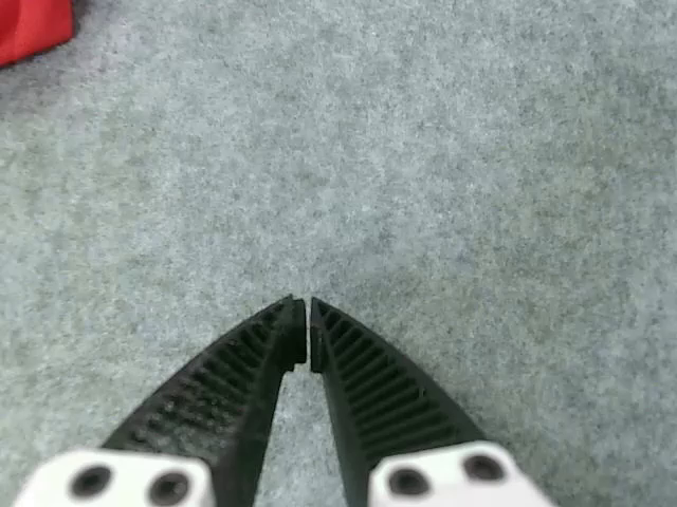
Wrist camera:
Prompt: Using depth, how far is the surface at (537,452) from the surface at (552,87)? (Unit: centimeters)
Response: 11.2

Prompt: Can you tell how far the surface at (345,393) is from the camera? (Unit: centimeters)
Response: 9.8

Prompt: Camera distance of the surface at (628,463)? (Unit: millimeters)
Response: 136

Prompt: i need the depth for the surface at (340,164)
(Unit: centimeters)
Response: 15.3

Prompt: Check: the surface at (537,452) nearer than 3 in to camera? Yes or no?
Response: No

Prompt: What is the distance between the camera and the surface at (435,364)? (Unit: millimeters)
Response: 141

